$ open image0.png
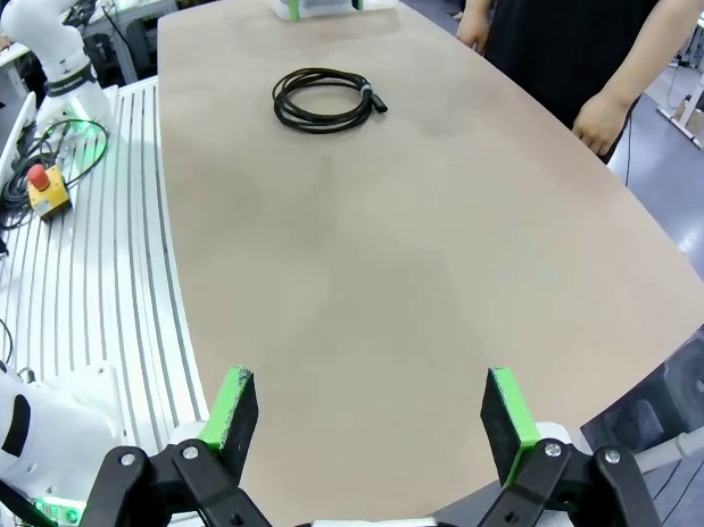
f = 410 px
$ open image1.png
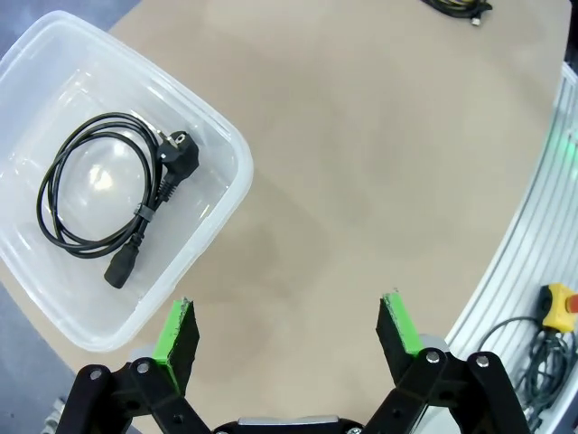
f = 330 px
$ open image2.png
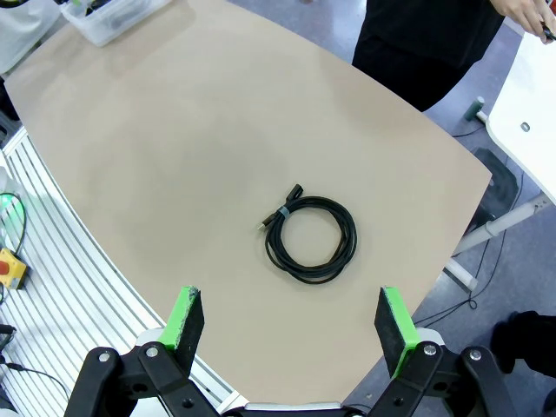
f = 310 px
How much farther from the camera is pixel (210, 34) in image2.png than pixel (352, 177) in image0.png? 15.0 cm
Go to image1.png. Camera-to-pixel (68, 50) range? approx. 29.0 cm
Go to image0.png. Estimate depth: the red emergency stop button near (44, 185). approx. 61.2 cm
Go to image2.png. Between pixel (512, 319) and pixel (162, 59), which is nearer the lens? pixel (162, 59)
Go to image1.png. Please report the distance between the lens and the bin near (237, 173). approx. 24.5 cm
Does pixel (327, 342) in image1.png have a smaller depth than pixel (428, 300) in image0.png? yes
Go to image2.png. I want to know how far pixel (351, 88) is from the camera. approx. 58.2 cm
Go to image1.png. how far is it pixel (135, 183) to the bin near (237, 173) approx. 15.4 cm
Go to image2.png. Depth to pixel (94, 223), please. approx. 49.5 cm
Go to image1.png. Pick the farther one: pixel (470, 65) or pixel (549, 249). pixel (549, 249)
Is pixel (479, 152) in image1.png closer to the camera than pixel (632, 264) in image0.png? yes
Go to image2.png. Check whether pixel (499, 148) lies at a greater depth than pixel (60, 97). yes
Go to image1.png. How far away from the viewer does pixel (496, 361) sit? approx. 8.6 cm
